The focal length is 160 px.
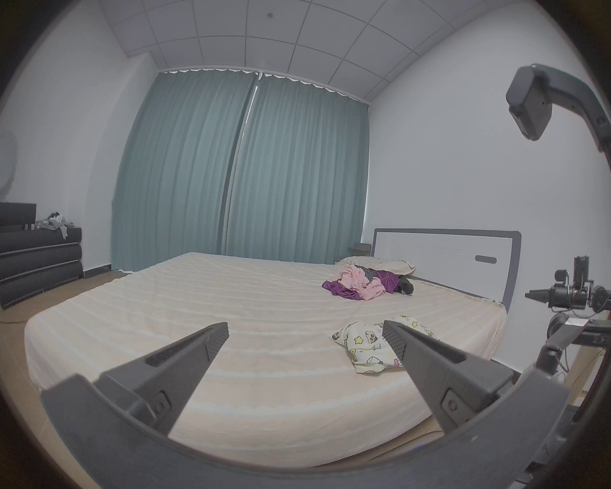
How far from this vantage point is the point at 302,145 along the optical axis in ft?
6.137

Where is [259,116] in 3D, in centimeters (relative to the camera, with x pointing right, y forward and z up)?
(-55.8, 168.8, 158.1)

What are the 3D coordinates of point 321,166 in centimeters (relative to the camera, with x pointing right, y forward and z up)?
(21.5, 196.0, 99.0)

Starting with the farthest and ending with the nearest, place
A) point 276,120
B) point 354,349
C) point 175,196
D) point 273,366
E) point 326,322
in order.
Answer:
1. point 276,120
2. point 175,196
3. point 326,322
4. point 354,349
5. point 273,366

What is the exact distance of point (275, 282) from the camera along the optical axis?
0.884 m

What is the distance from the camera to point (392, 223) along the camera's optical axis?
5.433 ft

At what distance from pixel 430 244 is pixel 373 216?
0.919 meters

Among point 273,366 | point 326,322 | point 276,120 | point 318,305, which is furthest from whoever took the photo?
point 276,120

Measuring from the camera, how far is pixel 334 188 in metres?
2.038

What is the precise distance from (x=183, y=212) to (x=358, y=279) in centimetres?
190.4

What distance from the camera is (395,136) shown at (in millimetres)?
1616

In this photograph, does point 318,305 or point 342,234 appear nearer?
point 318,305

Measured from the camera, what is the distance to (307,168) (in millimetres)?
1915

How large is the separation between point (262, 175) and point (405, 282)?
1746 millimetres

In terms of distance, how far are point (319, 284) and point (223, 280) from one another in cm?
54.1

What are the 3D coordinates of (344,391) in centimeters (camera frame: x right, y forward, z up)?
(7.5, 23.9, -27.3)

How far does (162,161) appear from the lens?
144.2cm

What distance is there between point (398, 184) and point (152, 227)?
2.845 metres

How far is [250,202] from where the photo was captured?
1.785 metres

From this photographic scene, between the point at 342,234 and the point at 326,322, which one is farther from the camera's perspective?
the point at 342,234

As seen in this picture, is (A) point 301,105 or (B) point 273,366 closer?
(B) point 273,366

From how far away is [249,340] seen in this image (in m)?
0.369

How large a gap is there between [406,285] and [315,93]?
2.650m
